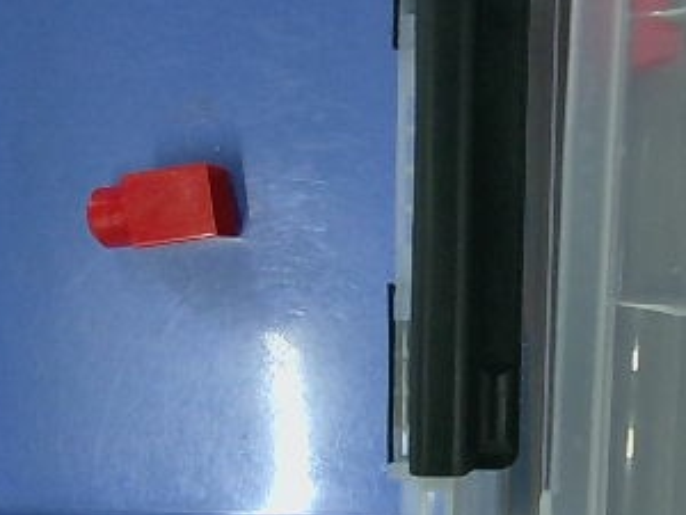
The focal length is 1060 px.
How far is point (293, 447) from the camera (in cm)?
48.5
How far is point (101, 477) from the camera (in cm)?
49.0
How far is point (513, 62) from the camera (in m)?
0.303
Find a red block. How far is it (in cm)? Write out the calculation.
Location: (168, 204)
Edge pixels: (87, 215), (234, 197)
Size in the image = √((234 - 87)² + (215 - 197)²) = 148 px
Actual size ≈ 6.3 cm
Depth = focal length × actual size / size in the image = 1060 × 6.3 / 148 = 45.1 cm
